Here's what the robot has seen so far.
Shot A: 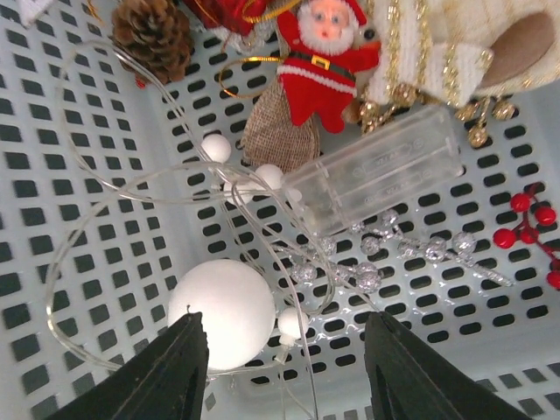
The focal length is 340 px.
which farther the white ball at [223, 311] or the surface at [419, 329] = surface at [419, 329]
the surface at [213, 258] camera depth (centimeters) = 18.9
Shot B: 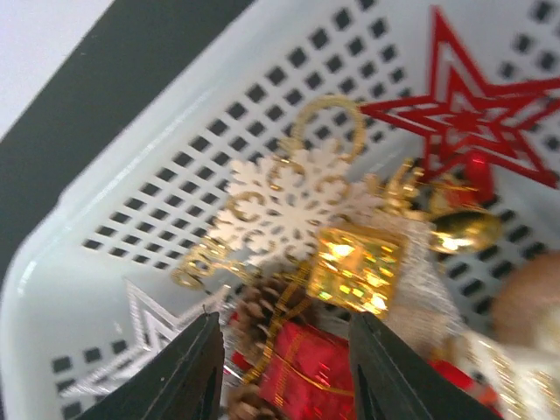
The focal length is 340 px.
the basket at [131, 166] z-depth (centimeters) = 14.5
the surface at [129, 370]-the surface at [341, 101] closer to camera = surface at [341, 101]
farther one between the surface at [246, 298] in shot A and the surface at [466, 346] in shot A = surface at [466, 346] in shot A
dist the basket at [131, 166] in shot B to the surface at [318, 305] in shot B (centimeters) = 10.6
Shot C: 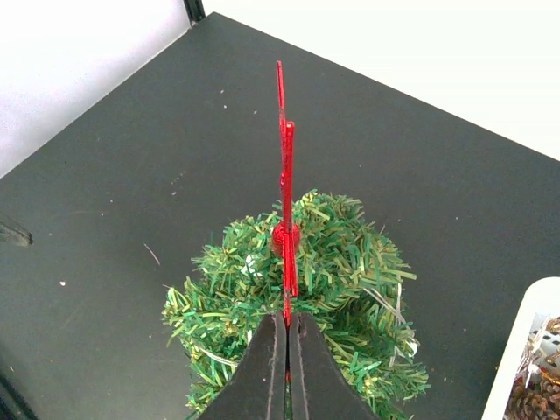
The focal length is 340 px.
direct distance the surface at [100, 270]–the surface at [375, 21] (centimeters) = 57.1
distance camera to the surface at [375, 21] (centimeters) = 54.6
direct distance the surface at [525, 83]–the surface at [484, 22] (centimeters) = 10.5
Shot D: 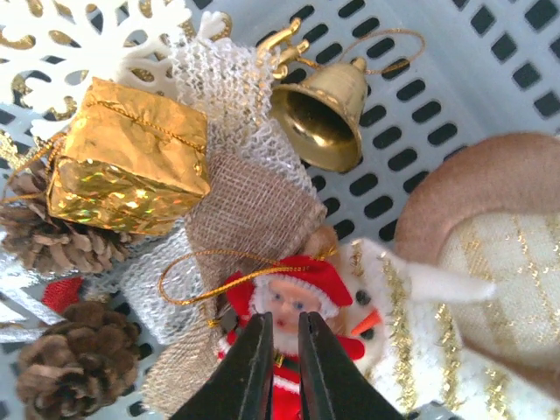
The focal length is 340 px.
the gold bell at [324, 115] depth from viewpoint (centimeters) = 11.7
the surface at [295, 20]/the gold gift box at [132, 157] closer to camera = gold gift box at [132, 157]
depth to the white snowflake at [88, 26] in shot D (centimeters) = 9.7
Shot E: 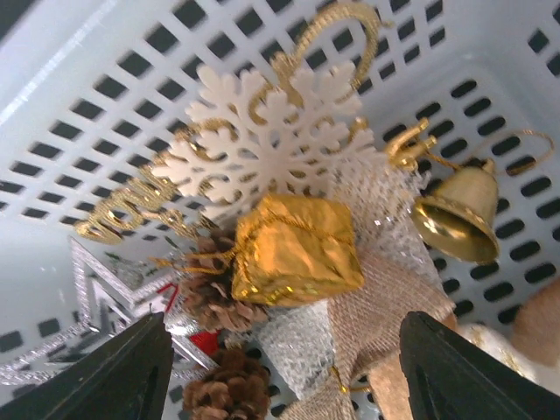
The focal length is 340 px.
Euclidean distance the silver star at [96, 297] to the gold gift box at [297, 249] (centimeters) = 9.3
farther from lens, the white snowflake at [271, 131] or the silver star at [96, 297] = silver star
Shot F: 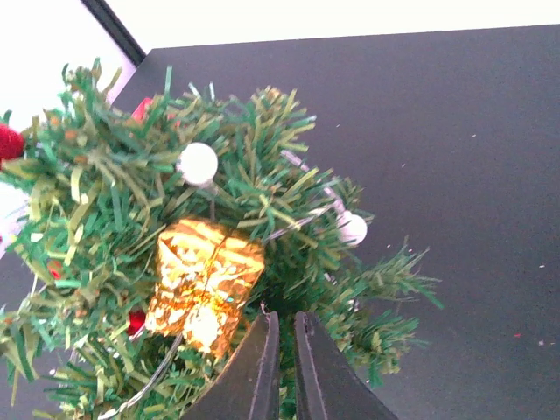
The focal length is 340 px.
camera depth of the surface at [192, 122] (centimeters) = 13.6
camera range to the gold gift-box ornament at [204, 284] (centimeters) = 9.7
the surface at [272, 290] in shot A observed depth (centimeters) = 18.3
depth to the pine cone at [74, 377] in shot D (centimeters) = 10.2
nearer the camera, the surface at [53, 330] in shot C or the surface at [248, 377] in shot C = surface at [248, 377] in shot C
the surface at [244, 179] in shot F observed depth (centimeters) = 13.1
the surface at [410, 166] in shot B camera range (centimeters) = 17.8
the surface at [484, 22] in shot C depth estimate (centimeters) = 45.1
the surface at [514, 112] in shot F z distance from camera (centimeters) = 37.3
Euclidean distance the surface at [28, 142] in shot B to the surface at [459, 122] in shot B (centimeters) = 41.4
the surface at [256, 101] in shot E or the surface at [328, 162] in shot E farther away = surface at [328, 162] in shot E
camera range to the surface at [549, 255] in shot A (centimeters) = 15.7
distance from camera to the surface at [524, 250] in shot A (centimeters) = 16.3
